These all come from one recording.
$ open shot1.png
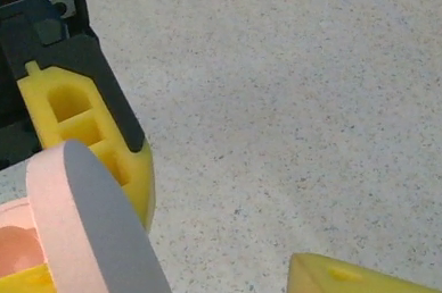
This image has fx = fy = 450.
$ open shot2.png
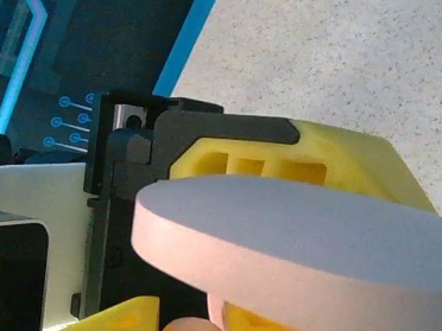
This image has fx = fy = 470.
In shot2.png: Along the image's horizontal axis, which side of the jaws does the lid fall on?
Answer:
Right.
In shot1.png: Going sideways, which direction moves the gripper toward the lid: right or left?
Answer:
Left.
